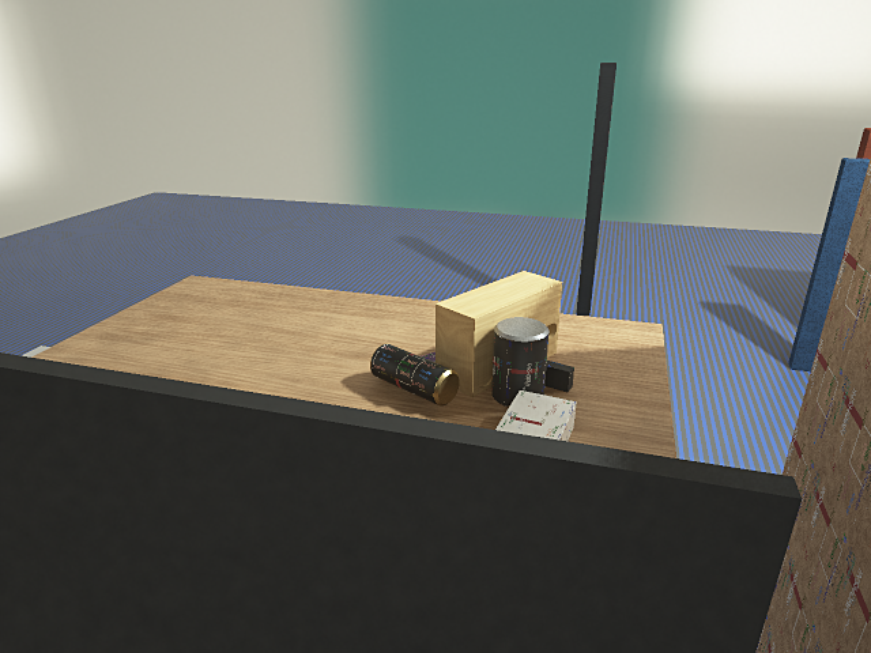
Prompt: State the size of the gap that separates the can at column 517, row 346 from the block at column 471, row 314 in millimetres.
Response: 6 mm

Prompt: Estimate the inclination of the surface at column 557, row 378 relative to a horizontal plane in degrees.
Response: 90 degrees

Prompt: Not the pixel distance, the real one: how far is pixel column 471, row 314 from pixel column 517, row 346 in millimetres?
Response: 79 mm

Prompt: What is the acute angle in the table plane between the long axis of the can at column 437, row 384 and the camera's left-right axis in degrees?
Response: 41 degrees

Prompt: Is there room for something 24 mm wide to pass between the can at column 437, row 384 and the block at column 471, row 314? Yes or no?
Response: No

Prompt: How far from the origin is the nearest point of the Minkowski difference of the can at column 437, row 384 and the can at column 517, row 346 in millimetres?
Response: 47 mm

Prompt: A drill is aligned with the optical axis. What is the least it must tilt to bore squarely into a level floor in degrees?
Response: 66 degrees

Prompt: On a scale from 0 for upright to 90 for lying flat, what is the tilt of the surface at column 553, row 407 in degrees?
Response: 90 degrees

